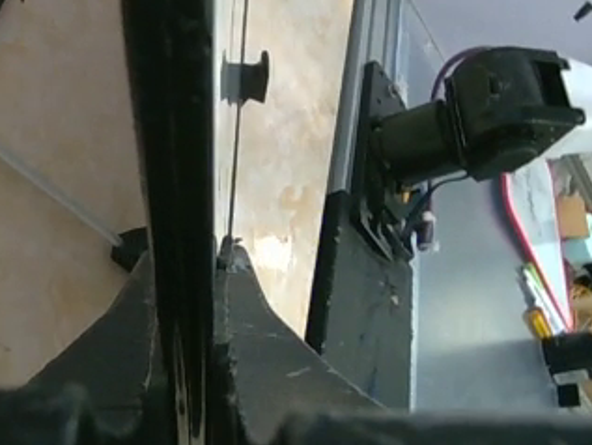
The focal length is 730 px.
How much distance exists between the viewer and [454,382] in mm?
654

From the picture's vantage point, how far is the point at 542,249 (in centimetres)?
104.9

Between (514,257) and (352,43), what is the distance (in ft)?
1.313

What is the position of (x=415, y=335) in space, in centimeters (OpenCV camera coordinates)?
(9.2, 8.9, 60.7)

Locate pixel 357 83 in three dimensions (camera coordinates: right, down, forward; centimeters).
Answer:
(5.3, -12.2, 64.7)

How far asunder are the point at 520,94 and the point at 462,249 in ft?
0.854

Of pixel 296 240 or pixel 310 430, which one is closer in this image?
pixel 310 430

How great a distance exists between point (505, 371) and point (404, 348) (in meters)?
0.254

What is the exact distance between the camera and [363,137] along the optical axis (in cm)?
60.9

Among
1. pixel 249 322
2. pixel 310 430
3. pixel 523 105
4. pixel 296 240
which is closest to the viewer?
pixel 310 430

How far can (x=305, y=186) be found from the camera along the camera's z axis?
515 millimetres

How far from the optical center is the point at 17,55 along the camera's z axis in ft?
0.978

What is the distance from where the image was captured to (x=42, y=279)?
0.283m

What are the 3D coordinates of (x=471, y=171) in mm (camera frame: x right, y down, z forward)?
(131, -40, 575)

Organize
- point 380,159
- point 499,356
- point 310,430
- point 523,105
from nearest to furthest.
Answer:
point 310,430
point 523,105
point 380,159
point 499,356

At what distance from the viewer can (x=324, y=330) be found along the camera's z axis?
1.584ft

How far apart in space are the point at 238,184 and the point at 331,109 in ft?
0.597

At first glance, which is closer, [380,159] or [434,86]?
[380,159]

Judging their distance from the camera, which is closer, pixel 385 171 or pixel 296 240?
pixel 296 240

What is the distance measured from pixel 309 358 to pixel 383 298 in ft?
1.586

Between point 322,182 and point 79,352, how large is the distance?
0.457 m

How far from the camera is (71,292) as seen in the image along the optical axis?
29.6 centimetres

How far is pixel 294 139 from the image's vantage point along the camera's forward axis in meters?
0.517
